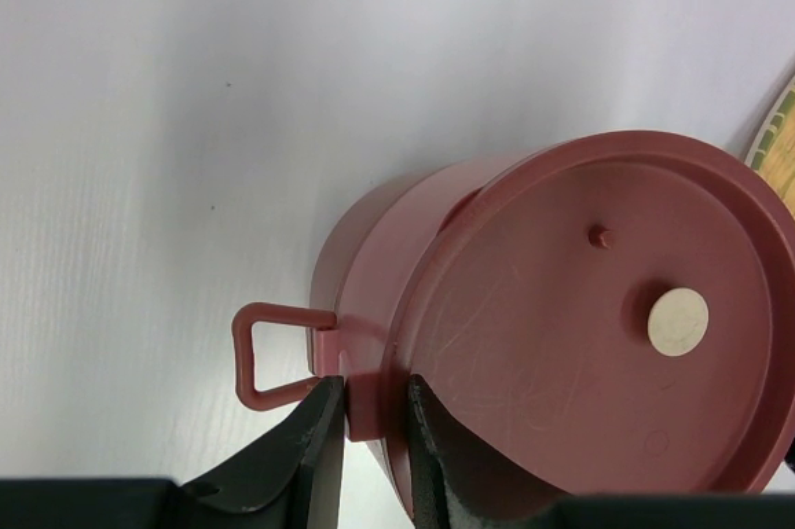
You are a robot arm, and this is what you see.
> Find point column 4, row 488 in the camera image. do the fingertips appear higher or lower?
In the camera image, the fingertips appear higher than point column 4, row 488.
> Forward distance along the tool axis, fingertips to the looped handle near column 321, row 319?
3.7cm in the pointing direction.
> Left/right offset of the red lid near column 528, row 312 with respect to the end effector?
About 4.4cm to the right.
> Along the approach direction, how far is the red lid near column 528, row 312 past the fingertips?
Estimated 1.8cm.
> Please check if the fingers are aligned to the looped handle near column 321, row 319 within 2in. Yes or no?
yes
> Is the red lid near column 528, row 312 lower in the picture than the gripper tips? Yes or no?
No.
